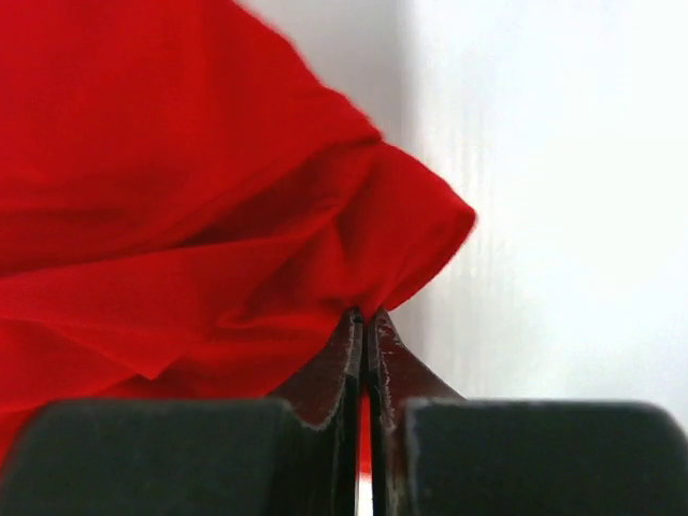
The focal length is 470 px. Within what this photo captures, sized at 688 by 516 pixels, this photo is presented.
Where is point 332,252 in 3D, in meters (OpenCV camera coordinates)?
(-0.003, -0.002, 0.159)

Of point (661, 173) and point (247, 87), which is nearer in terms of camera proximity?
point (247, 87)

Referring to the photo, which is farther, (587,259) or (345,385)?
(587,259)

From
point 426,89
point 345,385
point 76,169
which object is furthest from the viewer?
point 426,89

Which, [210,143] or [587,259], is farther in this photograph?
[587,259]

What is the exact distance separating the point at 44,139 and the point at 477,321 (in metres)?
0.173

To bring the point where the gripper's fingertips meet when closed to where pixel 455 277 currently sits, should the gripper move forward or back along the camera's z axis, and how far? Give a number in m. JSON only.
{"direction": "forward", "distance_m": 0.048}

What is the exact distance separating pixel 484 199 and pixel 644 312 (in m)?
0.096

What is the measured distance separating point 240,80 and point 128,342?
0.307 ft

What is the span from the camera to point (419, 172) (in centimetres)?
16.1

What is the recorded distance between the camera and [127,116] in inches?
5.89

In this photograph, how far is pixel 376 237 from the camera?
16.1cm

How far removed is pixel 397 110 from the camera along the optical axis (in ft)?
0.603

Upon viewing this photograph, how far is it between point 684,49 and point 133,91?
0.217m

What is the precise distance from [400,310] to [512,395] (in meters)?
0.068

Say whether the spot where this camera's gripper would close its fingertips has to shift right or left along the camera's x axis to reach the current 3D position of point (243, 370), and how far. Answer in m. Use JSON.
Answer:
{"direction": "left", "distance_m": 0.044}

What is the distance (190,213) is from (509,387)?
6.11 inches

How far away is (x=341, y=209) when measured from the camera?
159 mm

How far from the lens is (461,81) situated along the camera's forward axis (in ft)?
0.607

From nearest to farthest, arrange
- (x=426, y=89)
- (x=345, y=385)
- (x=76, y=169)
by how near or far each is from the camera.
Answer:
(x=345, y=385) → (x=76, y=169) → (x=426, y=89)

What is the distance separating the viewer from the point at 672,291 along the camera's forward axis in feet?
0.675

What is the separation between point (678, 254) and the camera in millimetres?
203

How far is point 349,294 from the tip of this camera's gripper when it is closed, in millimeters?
16

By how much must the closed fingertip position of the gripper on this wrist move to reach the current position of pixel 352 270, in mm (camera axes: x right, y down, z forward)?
(-6, -17, 12)

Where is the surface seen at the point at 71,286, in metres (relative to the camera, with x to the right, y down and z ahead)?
(-0.087, 0.009, 0.154)

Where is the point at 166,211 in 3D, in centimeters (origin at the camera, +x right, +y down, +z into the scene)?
(-5.8, -1.5, 15.8)

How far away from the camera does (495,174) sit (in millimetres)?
191
